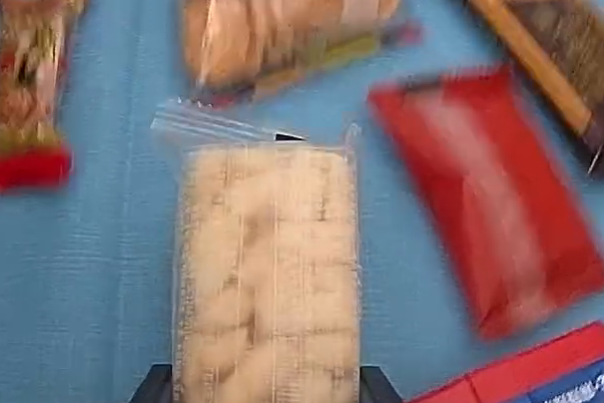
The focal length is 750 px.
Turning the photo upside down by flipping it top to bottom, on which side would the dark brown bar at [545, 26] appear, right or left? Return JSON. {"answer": "right"}
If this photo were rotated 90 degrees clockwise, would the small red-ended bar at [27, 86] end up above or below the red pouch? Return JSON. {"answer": "above"}
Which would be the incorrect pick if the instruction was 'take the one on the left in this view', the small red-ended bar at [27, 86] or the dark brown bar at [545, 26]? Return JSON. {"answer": "the dark brown bar"}
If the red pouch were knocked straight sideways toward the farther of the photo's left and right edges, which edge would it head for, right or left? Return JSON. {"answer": "left"}
